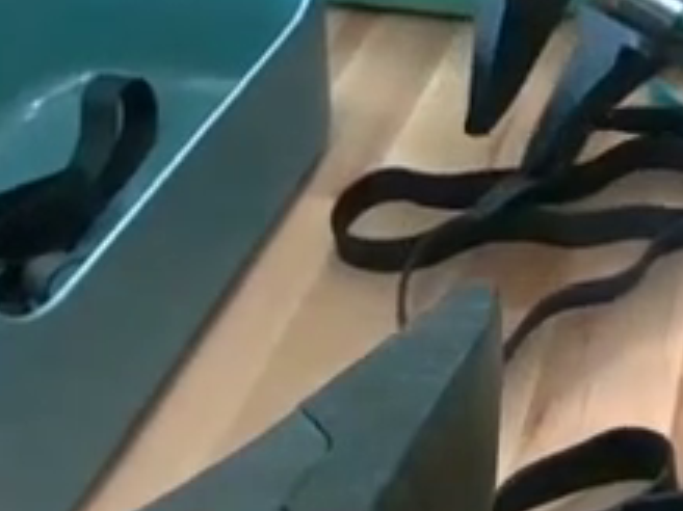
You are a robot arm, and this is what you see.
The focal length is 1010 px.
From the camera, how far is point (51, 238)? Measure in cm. 40.1 cm
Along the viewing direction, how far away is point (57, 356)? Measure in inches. 11.2 in
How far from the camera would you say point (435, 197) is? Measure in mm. 386 mm
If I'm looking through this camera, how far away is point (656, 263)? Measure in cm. 34.3 cm
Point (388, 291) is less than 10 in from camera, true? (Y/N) N
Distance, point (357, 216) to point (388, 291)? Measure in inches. 1.6 in
